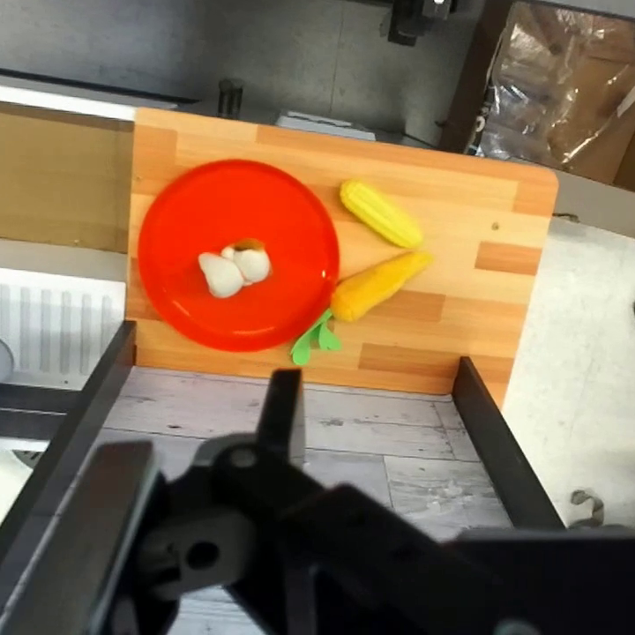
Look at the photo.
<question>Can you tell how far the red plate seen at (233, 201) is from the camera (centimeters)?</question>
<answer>That's 59.2 cm.</answer>
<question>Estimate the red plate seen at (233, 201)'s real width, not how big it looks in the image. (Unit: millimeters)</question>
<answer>Somewhere near 184 mm.</answer>
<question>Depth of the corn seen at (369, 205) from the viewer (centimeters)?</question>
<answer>Its depth is about 57.7 cm.</answer>
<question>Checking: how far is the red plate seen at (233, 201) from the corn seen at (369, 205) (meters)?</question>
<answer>About 0.126 m apart.</answer>
